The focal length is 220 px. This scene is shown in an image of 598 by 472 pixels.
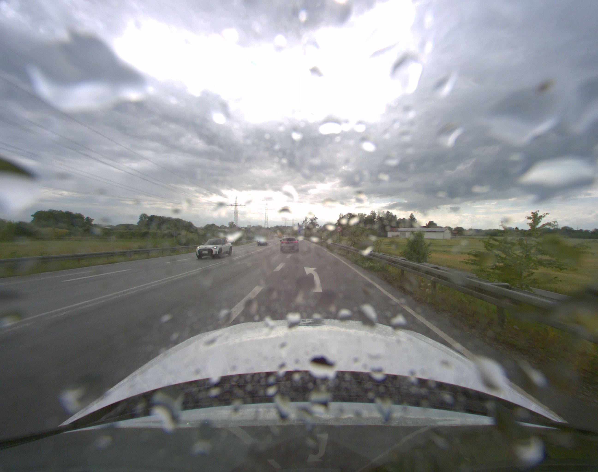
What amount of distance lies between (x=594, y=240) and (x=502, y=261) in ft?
11.3

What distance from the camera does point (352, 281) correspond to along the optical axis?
23.6ft

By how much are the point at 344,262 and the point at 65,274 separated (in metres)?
13.0

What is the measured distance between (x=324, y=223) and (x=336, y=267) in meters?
14.4

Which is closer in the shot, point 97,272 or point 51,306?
point 51,306

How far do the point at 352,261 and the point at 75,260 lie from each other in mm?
16224

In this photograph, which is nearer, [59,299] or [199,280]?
[59,299]

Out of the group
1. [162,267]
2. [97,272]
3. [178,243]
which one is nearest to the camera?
[97,272]

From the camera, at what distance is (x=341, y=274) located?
8.47m

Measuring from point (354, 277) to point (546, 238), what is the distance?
1124 cm

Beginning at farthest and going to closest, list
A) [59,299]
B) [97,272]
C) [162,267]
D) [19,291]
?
[162,267]
[97,272]
[19,291]
[59,299]

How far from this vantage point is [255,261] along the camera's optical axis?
13721 mm

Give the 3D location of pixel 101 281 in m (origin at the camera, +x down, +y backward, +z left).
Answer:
(1.69, -8.18, 7.36)

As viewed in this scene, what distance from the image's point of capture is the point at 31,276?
9.36m

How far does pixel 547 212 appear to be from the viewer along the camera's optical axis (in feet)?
35.6

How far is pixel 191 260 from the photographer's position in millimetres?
15606

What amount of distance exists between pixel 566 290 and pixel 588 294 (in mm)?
1526

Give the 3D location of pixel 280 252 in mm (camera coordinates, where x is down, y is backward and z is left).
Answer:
(1596, -20252, 2018)

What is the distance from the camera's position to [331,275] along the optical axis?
8.31 metres

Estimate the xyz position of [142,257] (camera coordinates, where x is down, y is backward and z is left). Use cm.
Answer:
(185, -1826, 1308)

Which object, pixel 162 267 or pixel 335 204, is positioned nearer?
pixel 162 267

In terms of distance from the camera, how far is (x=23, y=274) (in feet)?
33.5

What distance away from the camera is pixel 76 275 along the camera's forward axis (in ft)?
32.6
